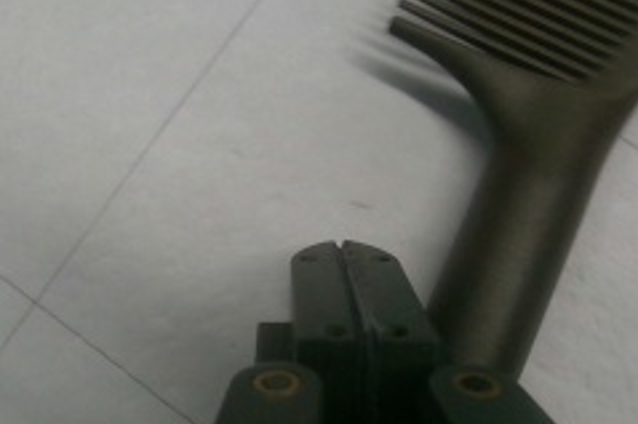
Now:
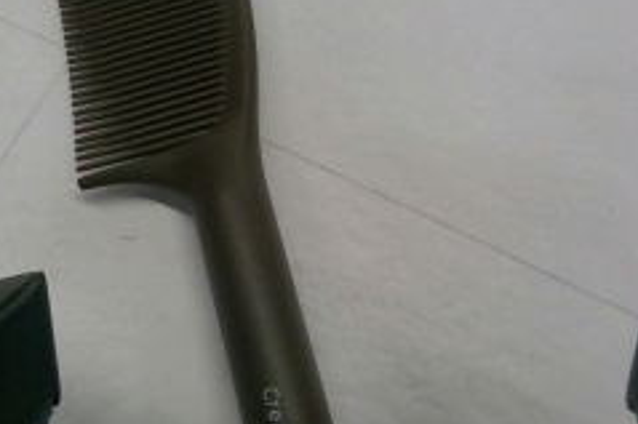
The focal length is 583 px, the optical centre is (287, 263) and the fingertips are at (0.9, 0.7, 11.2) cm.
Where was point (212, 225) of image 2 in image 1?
[500, 186]
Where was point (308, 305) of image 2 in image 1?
[583, 323]
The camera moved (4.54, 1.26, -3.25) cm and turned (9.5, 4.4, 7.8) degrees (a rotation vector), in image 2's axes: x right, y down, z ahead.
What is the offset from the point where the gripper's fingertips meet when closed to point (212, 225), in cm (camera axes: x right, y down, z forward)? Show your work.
Same point in image 1: (500, 186)
Lens distortion: small
Corrected for the turn = (500, 186) rotated by (-9.5, -4.4, -7.8) degrees = (443, 259)
Parallax in x = 443 − 212 = 231 px
Pixels from centre = 443 − 287 = 156 px
Depth = (focal length × move right − pixels from centre × move ahead) ÷ parallax = (583 × 4.54 − 156 × (-3.25)) ÷ 231 = (2646.82 − (-507)) ÷ 231 = 3153.82 ÷ 231 = 13.7 cm
Right of the camera = (x − centre x) × depth ÷ focal length = (212 − 287) × 13.7 ÷ 583 = -1.8 cm
Down from the camera = (y − centre y) × depth ÷ focal length = (225 − 263) × 13.7 ÷ 583 = -0.9 cm
Offset = (right, down, depth) − fingertips = (-1.8, -0.9, 13.7) − (0.9, 0.7, 11.2) = (-2.7, -1.6, 2.5) cm
Would the fingertips close on that exact spot? no
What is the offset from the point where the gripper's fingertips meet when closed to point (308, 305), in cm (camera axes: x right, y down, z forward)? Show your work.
Same point in image 1: (583, 323)
Lens distortion: small
Corrected for the turn = (583, 323) rotated by (-9.5, -4.4, -7.8) degrees = (547, 381)
Parallax in x = 547 − 308 = 239 px
Pixels from centre = 547 − 287 = 260 px
Depth = (focal length × move right − pixels from centre × move ahead) ÷ parallax = (583 × 4.54 − 260 × (-3.25)) ÷ 239 = (2646.82 − (-845)) ÷ 239 = 3491.82 ÷ 239 = 14.6 cm
Right of the camera = (x − centre x) × depth ÷ focal length = (308 − 287) × 14.6 ÷ 583 = 0.5 cm
Down from the camera = (y − centre y) × depth ÷ focal length = (305 − 263) × 14.6 ÷ 583 = 1.1 cm
Offset = (right, down, depth) − fingertips = (0.5, 1.1, 14.6) − (0.9, 0.7, 11.2) = (-0.4, 0.4, 3.4) cm
Would the fingertips close on that exact spot? no
